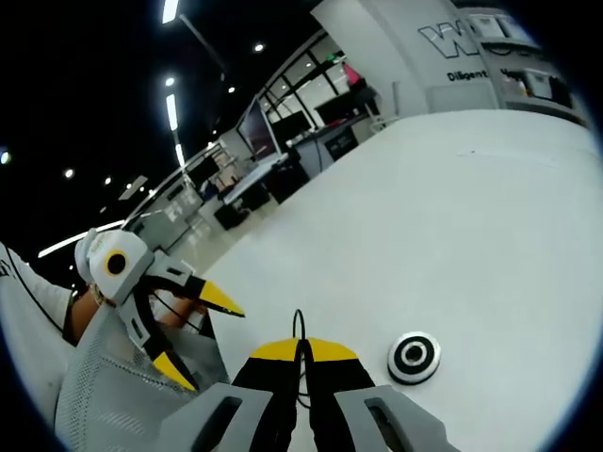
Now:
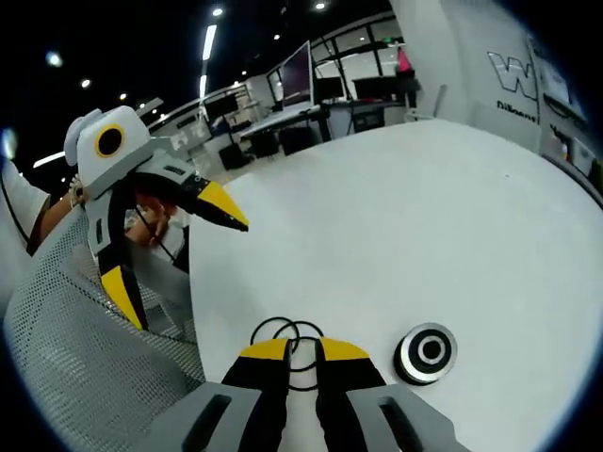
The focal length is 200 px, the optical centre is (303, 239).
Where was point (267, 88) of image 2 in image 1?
[240, 140]
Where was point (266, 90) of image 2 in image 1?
[240, 143]
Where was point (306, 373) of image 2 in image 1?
hidden
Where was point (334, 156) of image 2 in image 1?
[313, 199]
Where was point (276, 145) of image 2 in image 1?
[266, 193]
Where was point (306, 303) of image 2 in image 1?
hidden
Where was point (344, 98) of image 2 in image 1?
[312, 129]
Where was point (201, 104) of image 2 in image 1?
[183, 172]
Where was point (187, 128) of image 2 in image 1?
[177, 198]
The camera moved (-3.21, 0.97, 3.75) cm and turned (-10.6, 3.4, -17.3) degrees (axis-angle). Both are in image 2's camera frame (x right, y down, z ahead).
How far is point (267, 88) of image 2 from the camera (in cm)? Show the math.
Match in image 1: (240, 140)
Lens distortion: too large to triangulate
Estimated depth ≈ 400.4 cm
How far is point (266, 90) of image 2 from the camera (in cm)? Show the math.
Match in image 1: (240, 143)
Lens distortion: too large to triangulate
Estimated depth ≈ 404.6 cm
